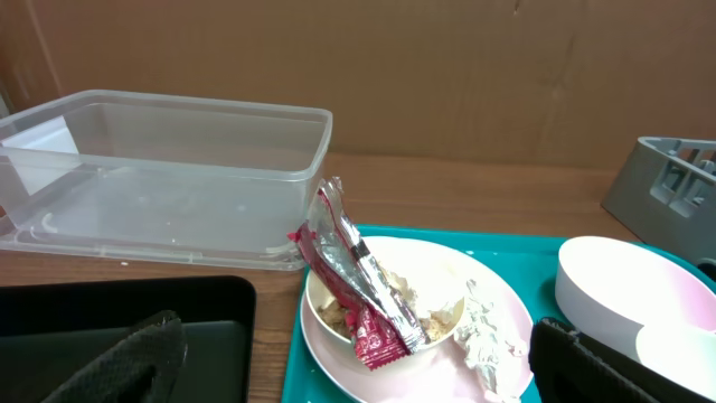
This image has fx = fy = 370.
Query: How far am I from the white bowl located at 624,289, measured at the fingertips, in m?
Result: The white bowl located at 624,289 is 0.345 m away.
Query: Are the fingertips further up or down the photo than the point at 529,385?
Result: The fingertips are further up in the photo.
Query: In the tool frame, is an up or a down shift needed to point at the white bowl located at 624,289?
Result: You'd move down.
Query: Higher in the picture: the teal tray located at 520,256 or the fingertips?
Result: In the picture, the teal tray located at 520,256 appears higher than the fingertips.
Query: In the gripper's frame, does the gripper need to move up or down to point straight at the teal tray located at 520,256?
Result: You'd move down.
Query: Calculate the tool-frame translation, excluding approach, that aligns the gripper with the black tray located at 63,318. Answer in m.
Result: Go 0.220 m left and 0.123 m down.
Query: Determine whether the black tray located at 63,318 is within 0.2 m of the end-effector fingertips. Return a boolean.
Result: false
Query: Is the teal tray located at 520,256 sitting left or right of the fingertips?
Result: It's right for the teal tray located at 520,256.
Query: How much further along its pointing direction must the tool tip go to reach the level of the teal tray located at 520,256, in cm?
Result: 26.3 cm along the approach axis.
